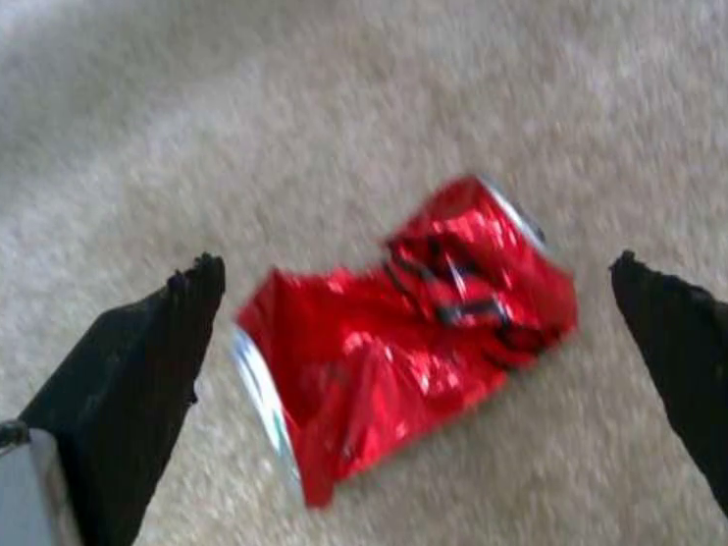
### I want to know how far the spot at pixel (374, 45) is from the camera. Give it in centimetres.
26.8

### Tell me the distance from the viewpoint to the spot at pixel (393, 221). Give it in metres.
0.227

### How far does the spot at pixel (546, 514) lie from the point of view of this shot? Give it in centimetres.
17.2

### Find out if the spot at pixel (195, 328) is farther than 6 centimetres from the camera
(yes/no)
Yes

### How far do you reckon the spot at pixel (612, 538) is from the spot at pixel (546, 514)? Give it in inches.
0.9

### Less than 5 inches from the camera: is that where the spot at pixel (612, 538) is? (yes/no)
No

